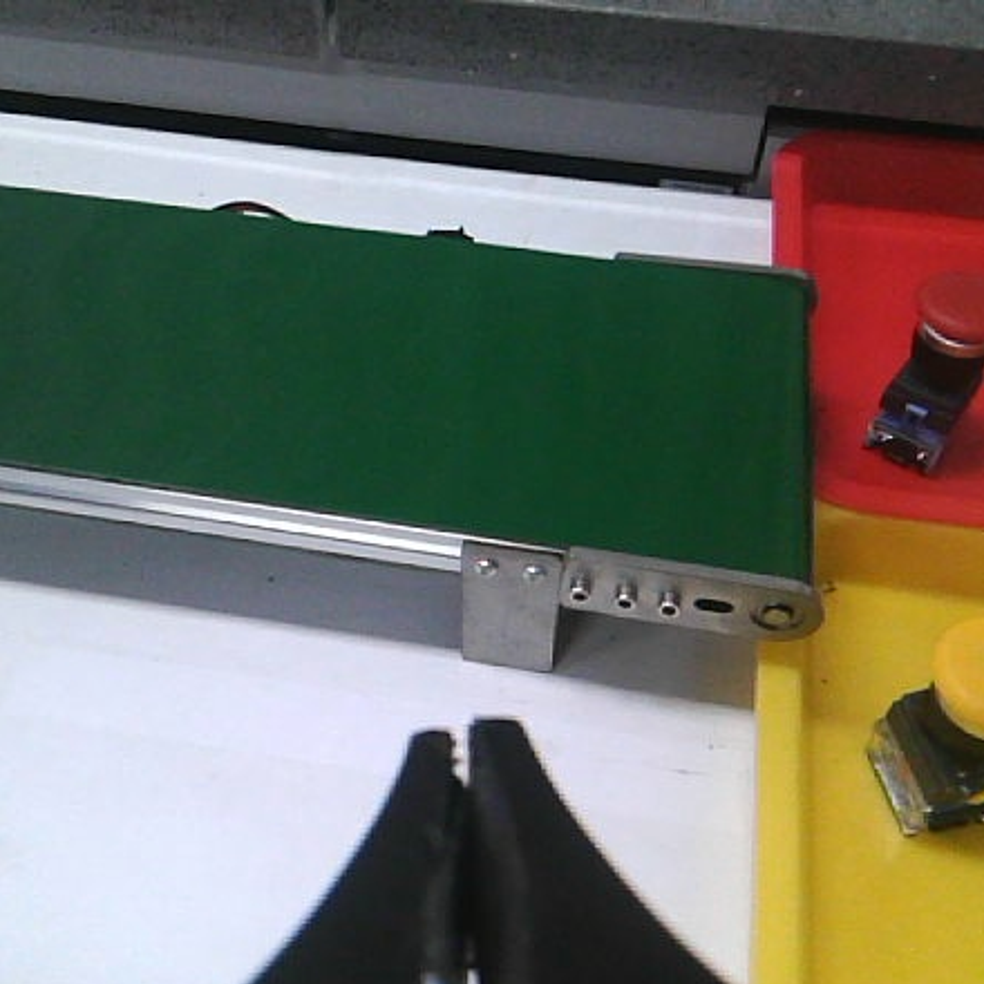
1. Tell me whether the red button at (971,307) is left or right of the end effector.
right
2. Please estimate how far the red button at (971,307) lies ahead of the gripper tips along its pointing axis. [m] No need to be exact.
0.31
